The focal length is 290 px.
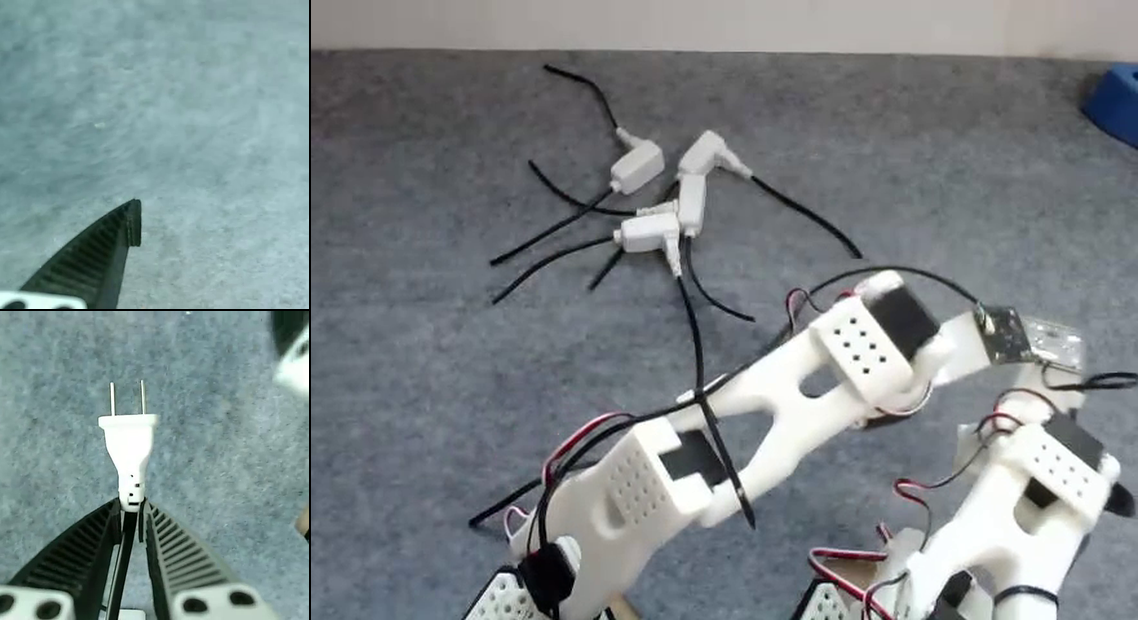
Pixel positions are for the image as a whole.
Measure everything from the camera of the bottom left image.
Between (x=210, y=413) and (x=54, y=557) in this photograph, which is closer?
(x=54, y=557)

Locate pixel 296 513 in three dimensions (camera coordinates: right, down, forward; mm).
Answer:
(85, 29, 180)

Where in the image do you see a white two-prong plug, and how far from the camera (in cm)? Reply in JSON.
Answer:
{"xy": [129, 449], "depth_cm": 11.5}

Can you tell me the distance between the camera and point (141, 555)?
0.194 metres

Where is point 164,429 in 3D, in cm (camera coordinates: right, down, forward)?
(0.5, -2.0, 16.0)

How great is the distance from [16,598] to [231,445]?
12.7cm

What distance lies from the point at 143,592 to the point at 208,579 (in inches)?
5.48

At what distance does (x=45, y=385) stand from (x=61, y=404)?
12 millimetres

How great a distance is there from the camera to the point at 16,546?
0.191 m

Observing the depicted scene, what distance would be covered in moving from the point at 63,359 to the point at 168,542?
0.342ft

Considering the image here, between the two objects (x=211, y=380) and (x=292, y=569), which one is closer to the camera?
(x=211, y=380)

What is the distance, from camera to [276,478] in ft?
0.554

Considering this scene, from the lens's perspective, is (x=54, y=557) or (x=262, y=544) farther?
(x=262, y=544)

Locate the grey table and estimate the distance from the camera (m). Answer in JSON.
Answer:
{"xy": [10, 440], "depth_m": 0.161}

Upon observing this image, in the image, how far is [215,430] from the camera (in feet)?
0.525

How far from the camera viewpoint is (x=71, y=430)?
0.523 feet

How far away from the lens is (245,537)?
18.9 centimetres

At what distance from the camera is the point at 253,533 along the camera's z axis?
0.187 m

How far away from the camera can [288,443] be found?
0.162 meters
